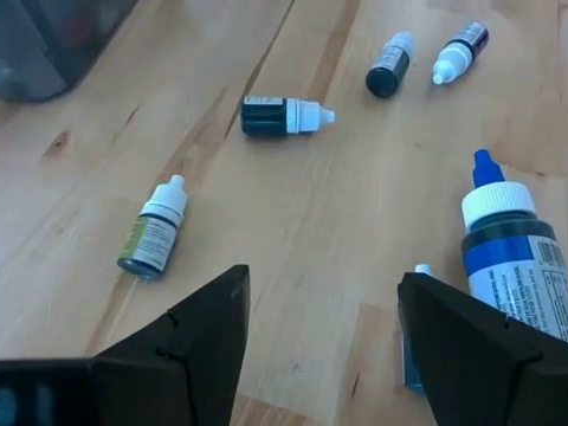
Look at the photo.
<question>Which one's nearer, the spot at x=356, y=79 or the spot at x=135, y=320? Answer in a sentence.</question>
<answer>That's the spot at x=135, y=320.</answer>
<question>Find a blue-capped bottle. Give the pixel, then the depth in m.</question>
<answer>x=508, y=256, 0.137 m</answer>
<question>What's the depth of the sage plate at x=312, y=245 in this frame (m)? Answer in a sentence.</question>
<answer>No sage plate in view, so I can't say.</answer>
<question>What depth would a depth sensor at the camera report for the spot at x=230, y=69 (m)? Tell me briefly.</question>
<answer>Close to 0.231 m.</answer>
